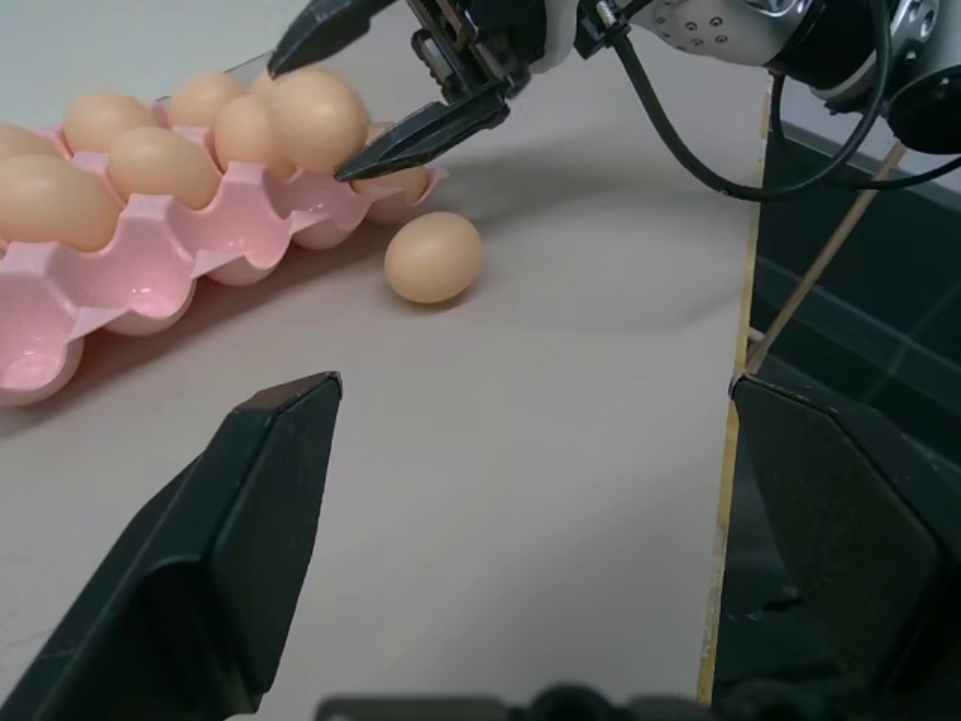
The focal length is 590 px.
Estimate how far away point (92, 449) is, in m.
0.199
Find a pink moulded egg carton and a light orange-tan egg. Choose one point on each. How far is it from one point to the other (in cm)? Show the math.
Pink moulded egg carton: at (128, 289), depth ≈ 23.1 cm
Light orange-tan egg: at (436, 254), depth ≈ 25.8 cm
Gap in the image plane ≈ 12.1 cm
Depth gap = 25.8 - 23.1 = 2.7 cm
Straight-line distance = sqrt(gap in the image plane^2 + depth gap^2) = sqrt(12.1^2 + 2.7^2) = 12.4 cm
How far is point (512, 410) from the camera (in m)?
0.238
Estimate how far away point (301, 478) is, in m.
0.082
